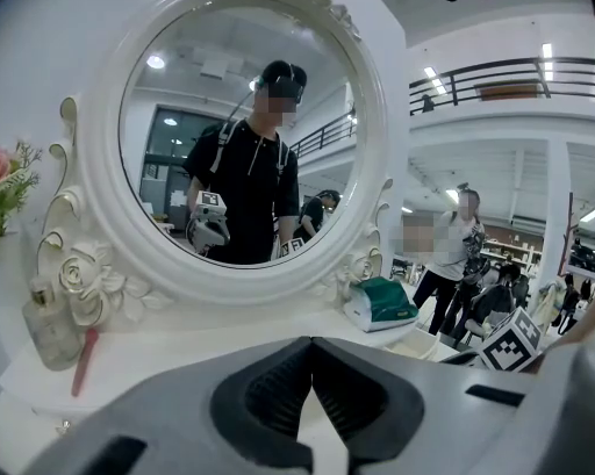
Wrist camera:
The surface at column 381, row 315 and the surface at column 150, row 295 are 38.3 centimetres apart.
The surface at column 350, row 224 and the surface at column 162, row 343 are 38.4 centimetres apart.
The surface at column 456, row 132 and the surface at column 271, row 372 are 301.8 centimetres apart.
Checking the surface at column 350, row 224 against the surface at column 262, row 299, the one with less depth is the surface at column 262, row 299.
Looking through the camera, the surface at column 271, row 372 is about 6.3 centimetres away.
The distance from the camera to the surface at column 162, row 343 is 19.6 centimetres.
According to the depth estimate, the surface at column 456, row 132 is 164.4 centimetres from the camera.
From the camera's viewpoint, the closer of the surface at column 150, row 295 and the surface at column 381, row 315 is the surface at column 150, row 295.
